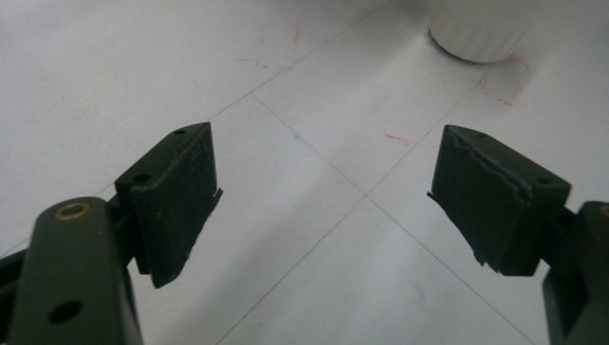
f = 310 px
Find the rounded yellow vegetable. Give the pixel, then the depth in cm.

Not found

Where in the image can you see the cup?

(479, 29)

